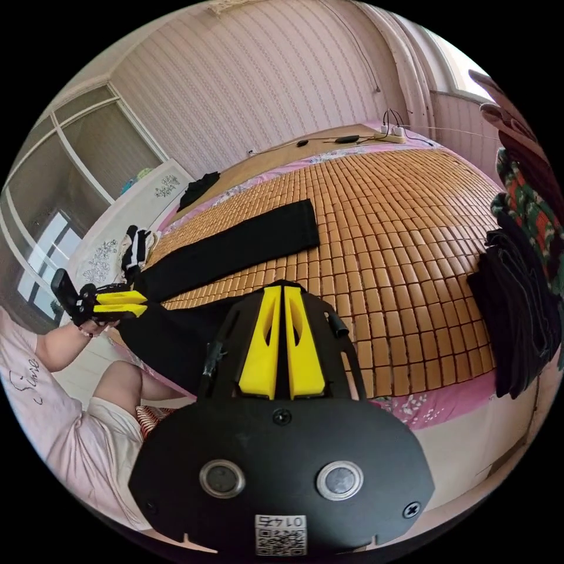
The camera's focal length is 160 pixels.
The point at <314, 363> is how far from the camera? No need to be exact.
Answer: Roughly 0.07 metres.
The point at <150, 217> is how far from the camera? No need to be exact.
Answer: Roughly 1.15 metres.
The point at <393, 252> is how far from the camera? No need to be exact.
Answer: Roughly 0.26 metres.
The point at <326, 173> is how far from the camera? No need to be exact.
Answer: Roughly 0.52 metres.
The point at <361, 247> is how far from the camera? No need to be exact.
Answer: Roughly 0.29 metres.
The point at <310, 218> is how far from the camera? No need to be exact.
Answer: Roughly 0.39 metres.
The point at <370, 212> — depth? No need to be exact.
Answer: Close to 0.33 metres.
